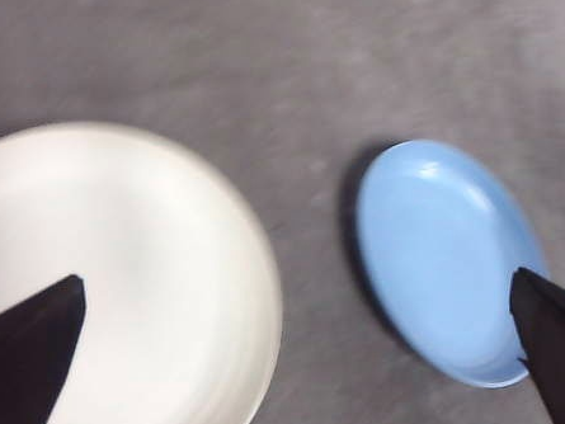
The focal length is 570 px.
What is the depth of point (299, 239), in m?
0.41
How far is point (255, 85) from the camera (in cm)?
46.1
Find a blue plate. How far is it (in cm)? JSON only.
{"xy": [443, 257], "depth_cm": 47.6}
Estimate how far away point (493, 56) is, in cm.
69.0
